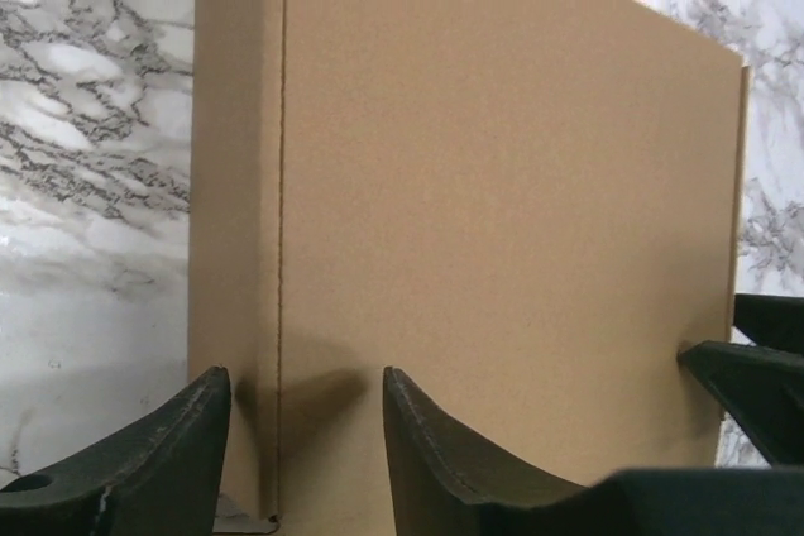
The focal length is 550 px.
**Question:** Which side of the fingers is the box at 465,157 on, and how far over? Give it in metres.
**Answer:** right 0.050

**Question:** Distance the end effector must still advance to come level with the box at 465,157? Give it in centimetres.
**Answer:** 6.4

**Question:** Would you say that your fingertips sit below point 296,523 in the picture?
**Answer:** no

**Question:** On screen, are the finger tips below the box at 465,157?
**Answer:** yes

